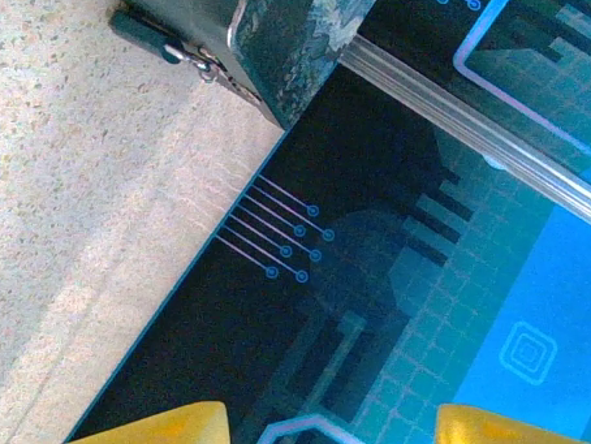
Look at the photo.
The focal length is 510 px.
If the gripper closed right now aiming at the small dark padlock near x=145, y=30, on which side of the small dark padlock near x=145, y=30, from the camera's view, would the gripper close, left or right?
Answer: right
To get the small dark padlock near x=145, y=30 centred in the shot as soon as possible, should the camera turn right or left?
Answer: left
